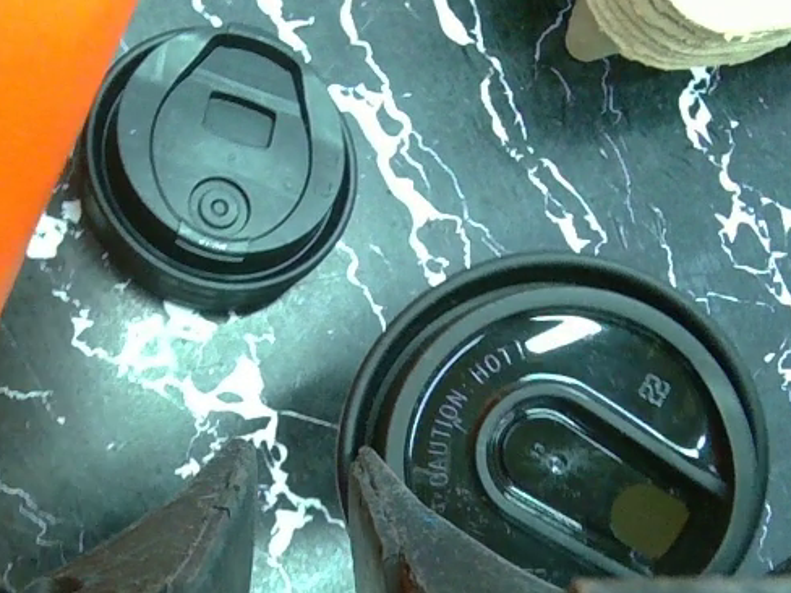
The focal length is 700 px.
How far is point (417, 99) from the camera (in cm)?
27.5
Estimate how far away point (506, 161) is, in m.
0.284
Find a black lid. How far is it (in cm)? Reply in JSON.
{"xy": [219, 151], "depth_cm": 21.1}
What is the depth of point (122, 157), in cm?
20.0
